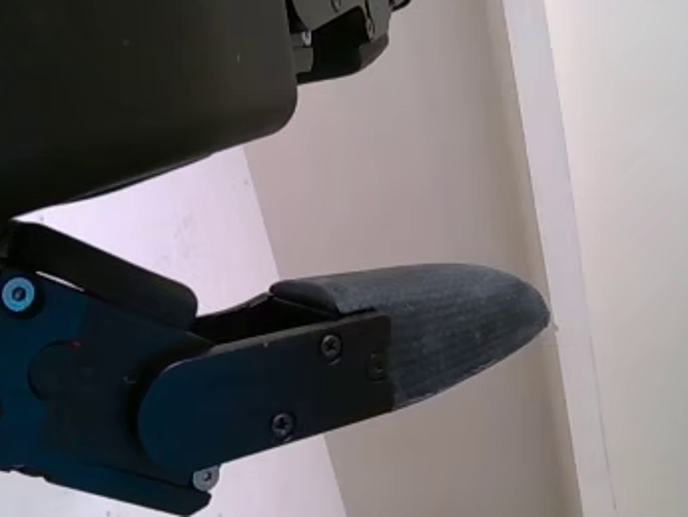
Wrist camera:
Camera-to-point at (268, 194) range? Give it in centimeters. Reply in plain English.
That's 53.1 centimetres.
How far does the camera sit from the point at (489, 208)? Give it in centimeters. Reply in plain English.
It's about 52.6 centimetres away.
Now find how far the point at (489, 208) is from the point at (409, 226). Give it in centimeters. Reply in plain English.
About 5.2 centimetres.
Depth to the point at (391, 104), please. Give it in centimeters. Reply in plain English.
Estimated at 51.0 centimetres.
